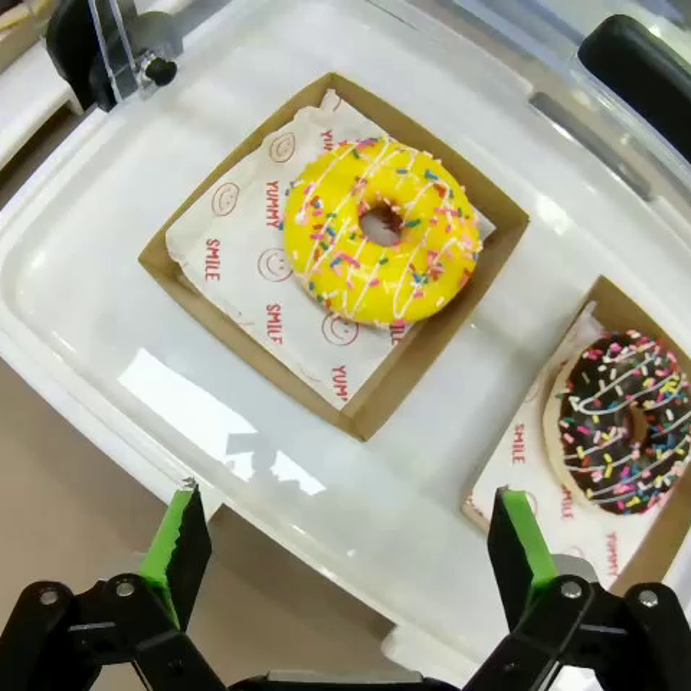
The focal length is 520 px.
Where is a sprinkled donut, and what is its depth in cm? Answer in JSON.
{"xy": [619, 467], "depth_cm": 22.1}
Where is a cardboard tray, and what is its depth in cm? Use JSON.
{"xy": [379, 396], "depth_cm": 24.5}
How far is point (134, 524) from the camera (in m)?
0.233
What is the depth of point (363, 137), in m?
0.261
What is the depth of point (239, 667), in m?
0.227
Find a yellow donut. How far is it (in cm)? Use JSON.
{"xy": [376, 284], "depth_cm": 22.8}
